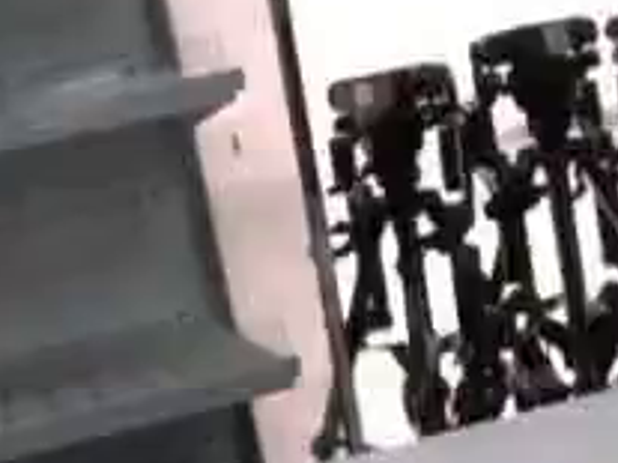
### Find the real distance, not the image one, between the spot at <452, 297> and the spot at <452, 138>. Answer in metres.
0.229

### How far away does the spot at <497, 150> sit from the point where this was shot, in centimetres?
146.6

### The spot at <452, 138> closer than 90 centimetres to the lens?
No.

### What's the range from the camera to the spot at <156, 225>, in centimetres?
153.4

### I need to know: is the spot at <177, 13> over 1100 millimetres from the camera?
Yes.

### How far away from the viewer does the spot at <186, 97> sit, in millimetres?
1193

